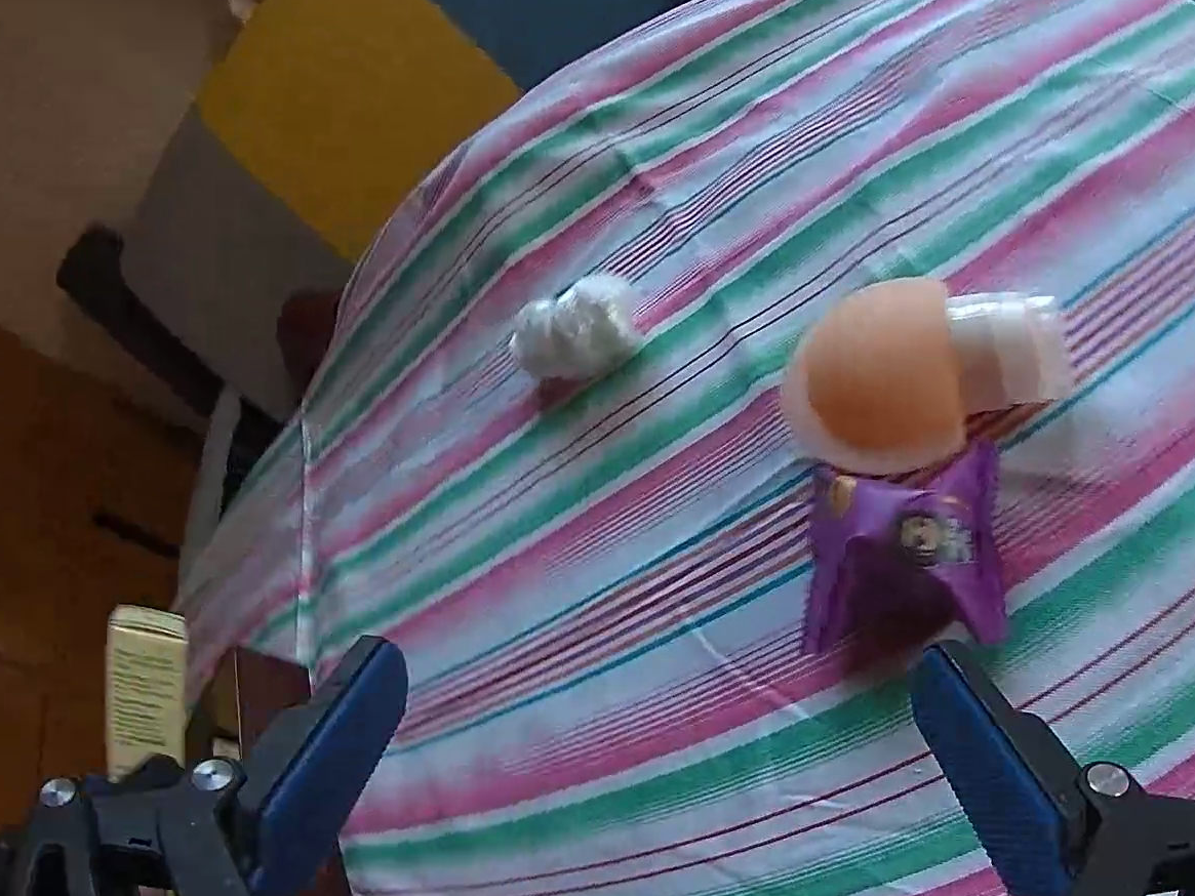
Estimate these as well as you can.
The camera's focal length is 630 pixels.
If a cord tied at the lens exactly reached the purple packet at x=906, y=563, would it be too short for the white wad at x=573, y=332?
Yes.
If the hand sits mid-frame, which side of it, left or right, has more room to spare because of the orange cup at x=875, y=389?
Left.
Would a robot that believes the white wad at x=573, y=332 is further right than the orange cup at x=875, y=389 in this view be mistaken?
Yes.
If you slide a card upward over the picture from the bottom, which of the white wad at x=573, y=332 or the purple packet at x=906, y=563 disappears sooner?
The purple packet.
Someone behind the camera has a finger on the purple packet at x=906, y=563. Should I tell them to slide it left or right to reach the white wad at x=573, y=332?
Left.
